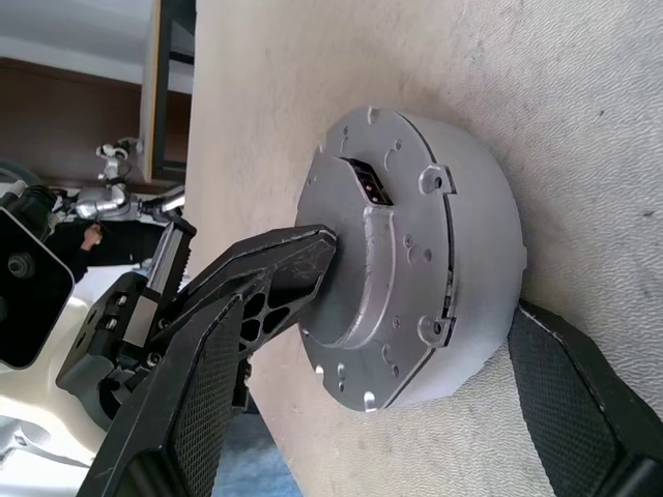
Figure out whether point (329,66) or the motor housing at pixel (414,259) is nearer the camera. motor housing at pixel (414,259)
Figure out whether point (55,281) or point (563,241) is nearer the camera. point (563,241)
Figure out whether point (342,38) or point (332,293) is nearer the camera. point (332,293)
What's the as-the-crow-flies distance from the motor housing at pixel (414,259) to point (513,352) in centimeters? 3.1
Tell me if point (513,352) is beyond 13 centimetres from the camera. no
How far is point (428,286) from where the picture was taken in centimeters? 9.1
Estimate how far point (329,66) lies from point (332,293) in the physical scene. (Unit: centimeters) 14.4
